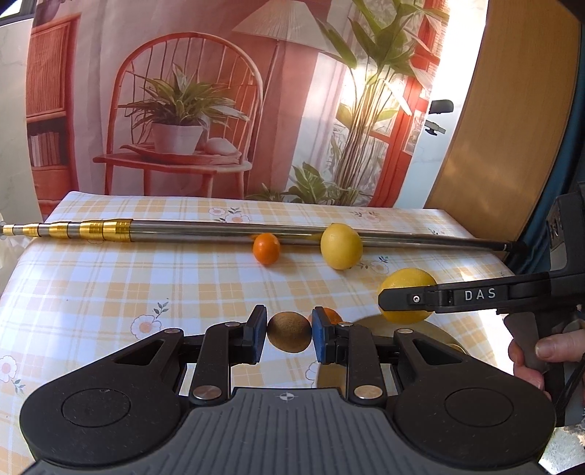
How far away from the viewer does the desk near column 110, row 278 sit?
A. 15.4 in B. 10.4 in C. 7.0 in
B
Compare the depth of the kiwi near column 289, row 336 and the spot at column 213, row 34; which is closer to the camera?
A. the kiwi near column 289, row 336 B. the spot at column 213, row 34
A
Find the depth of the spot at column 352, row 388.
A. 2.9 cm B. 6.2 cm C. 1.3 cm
B
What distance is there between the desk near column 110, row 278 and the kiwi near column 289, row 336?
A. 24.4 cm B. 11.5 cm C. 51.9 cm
A
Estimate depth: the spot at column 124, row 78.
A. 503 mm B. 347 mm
A
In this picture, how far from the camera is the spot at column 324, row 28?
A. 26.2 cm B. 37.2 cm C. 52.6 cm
C
